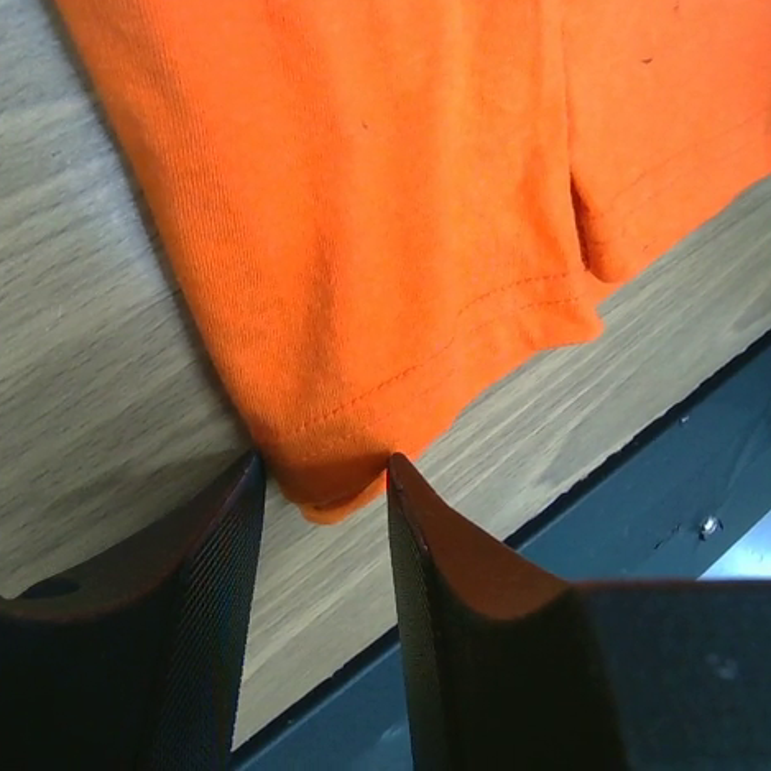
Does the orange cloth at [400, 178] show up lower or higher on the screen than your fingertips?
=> Higher.
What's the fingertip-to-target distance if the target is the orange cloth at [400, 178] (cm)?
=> Approximately 6.6 cm.
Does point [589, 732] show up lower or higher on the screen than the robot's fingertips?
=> Lower.
